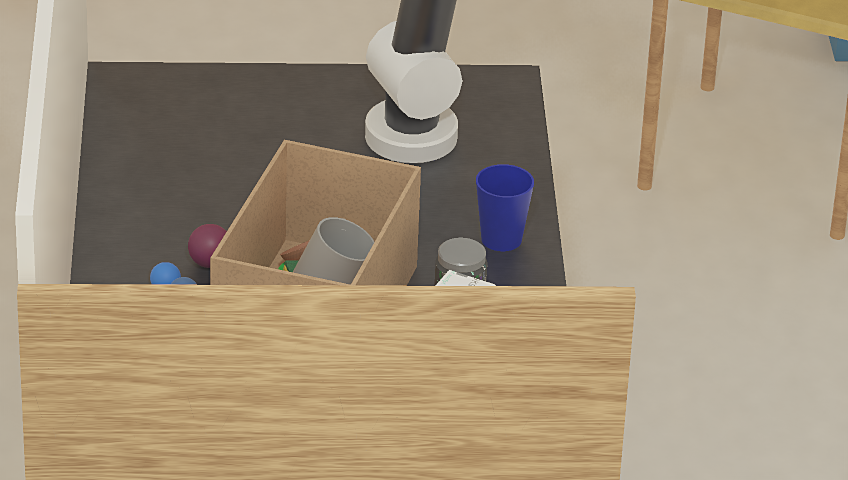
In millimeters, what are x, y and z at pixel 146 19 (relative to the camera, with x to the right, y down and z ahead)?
(-561, -446, 6763)

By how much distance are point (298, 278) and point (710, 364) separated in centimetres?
163.1

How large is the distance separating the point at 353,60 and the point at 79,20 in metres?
1.81

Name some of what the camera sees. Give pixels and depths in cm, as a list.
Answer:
- cup (503, 205): 470.9 cm

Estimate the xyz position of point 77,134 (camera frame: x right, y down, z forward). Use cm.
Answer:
(-50.2, -15.3, 484.8)

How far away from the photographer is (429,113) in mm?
4906

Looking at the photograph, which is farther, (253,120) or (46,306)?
(253,120)

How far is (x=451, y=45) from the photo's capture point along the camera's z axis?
672.3 centimetres

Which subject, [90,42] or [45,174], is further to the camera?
[90,42]

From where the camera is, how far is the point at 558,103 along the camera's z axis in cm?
656.2

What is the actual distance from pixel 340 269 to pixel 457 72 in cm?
51.8

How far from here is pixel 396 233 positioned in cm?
457.0

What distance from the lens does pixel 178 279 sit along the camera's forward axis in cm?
461.7

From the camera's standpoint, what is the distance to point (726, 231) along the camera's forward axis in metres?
6.23

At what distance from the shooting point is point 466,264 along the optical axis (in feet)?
14.91

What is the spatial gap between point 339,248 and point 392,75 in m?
0.40

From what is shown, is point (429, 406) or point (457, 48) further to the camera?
point (457, 48)

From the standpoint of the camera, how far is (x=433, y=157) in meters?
4.94
